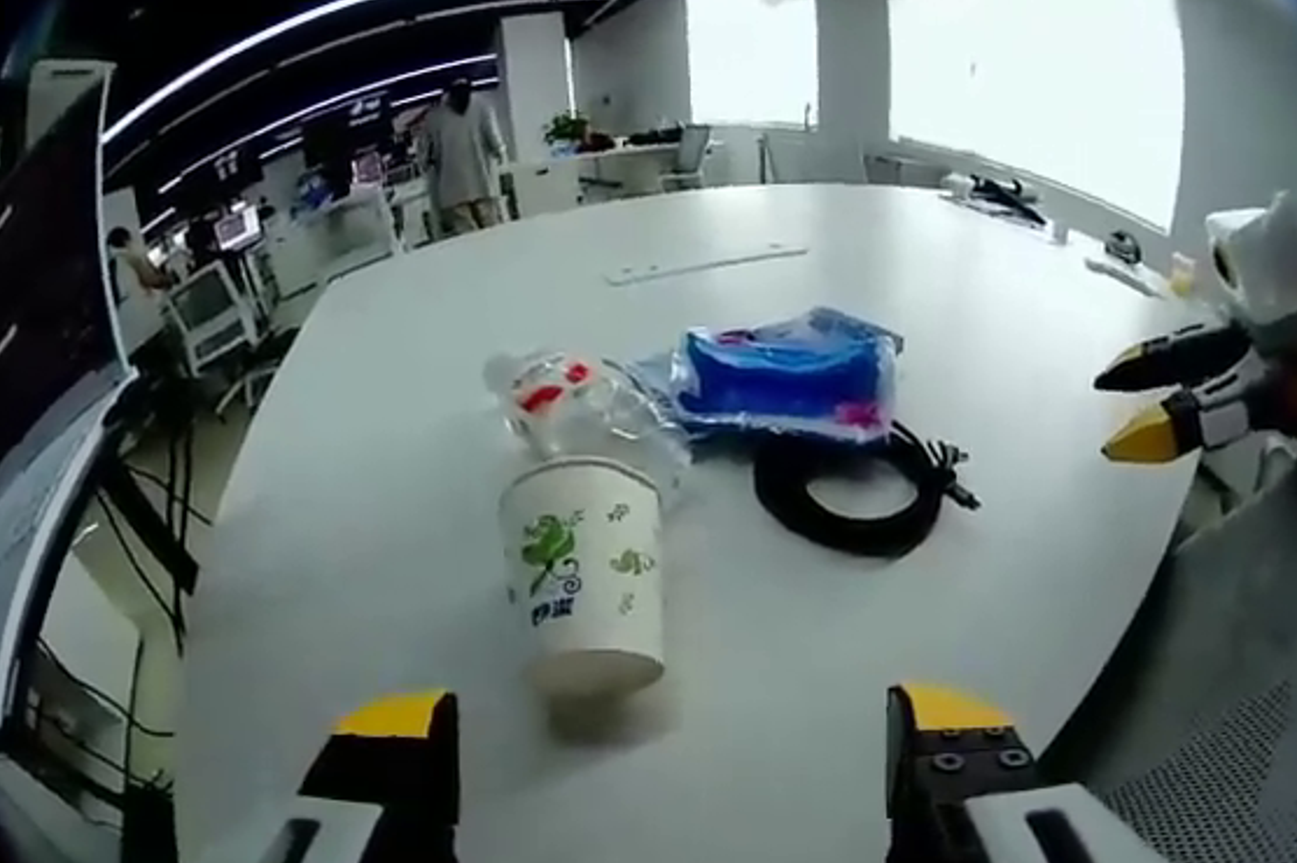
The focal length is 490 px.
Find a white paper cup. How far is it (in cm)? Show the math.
Location: (577, 516)
Endpoints: (509, 579), (660, 574)
Size in pixels = √((660 - 509)² + (579 - 574)²) = 151 px
Real size ≈ 5.7 cm
Distance = focal length × real size / size in pixels = 490 × 5.7 / 151 = 18.5 cm
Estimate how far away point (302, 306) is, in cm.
310.6
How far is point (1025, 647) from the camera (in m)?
0.18
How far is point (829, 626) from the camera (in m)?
0.21
